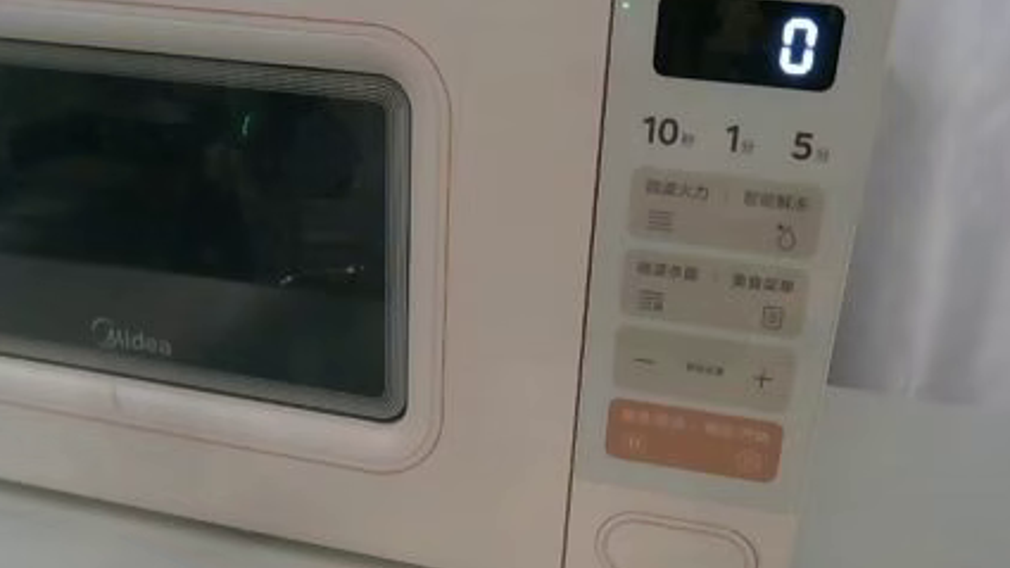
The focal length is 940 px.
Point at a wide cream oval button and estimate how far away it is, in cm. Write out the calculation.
Pixel: (673, 550)
Endpoints: (598, 541), (757, 567)
Apparent size = sqrt((757 - 598)^2 + (567 - 541)^2) = 161 px
Real size: about 5.7 cm
Depth = focal length * real size / apparent size = 940 * 5.7 / 161 = 33.3 cm
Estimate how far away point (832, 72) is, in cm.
26.8
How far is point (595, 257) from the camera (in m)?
0.30
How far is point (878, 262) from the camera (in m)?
0.65
